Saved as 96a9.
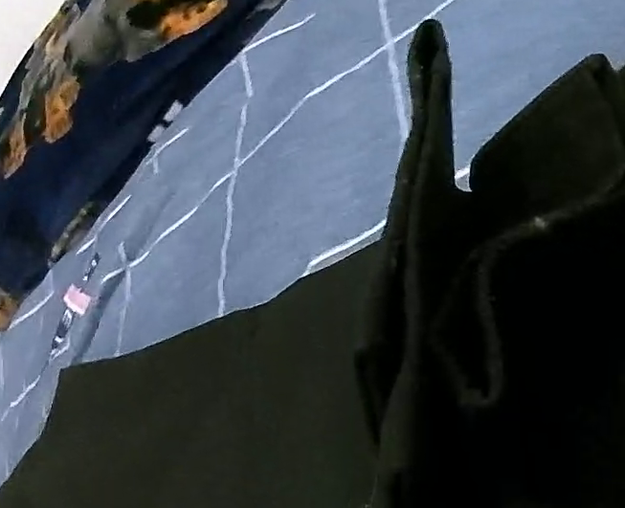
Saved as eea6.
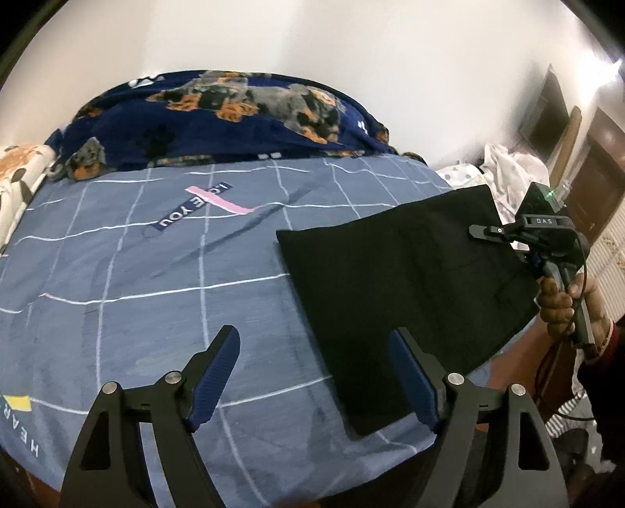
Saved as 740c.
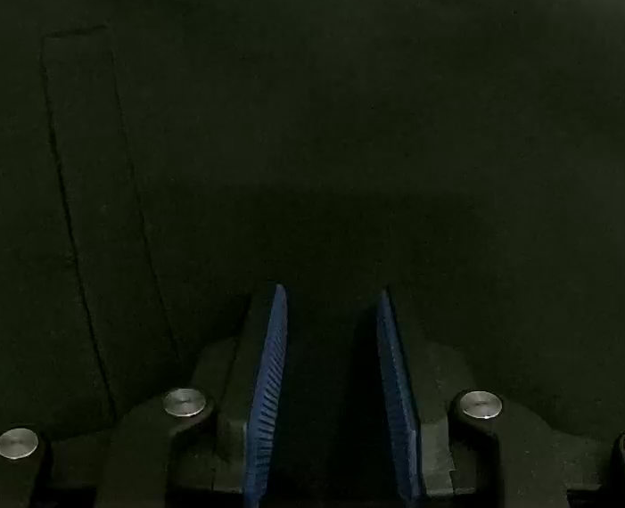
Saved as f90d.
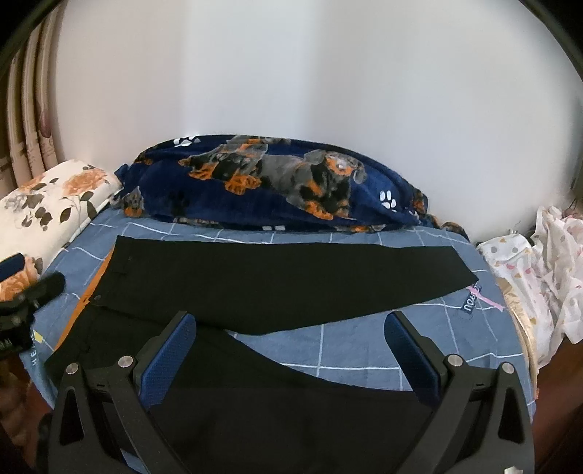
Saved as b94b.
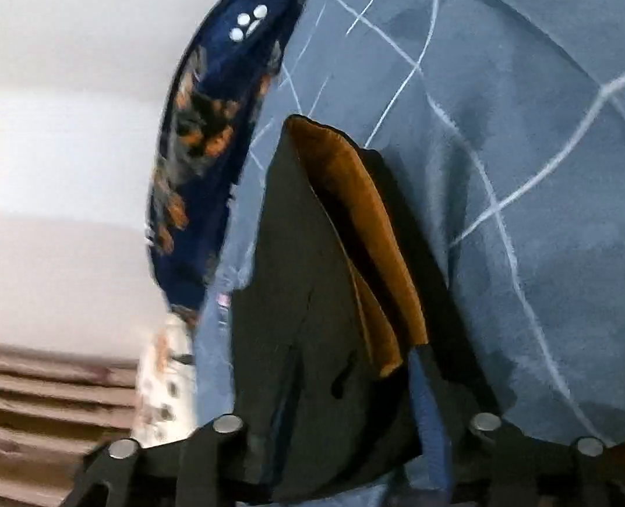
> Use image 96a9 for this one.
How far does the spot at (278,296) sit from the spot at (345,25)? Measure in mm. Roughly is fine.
189 mm.
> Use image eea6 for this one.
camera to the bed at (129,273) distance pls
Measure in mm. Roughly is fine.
214 mm.
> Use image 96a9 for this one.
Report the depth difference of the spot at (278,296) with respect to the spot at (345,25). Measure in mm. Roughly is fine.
-98 mm.
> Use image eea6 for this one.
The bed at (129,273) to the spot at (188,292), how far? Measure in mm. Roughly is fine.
81 mm.
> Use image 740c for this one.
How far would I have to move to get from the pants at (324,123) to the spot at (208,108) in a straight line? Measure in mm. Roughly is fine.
29 mm.
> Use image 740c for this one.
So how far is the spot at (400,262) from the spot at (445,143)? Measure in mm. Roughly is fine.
36 mm.
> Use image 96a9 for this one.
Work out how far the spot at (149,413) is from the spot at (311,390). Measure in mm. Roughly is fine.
113 mm.
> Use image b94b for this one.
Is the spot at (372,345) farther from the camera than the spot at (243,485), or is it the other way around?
The spot at (372,345).
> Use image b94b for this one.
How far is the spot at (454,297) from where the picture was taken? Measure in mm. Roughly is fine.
135 mm.
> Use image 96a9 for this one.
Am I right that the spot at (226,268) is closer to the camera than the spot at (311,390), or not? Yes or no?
No.
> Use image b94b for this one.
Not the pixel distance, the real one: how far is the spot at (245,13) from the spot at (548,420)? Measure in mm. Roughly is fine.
581 mm.
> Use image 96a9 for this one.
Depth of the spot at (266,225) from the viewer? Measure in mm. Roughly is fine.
292 mm.
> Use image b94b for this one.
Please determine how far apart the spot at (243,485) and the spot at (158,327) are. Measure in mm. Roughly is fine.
1195 mm.
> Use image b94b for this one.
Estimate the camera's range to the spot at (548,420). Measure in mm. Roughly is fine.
86 mm.
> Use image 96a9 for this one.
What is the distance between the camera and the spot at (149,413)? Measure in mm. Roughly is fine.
275 mm.
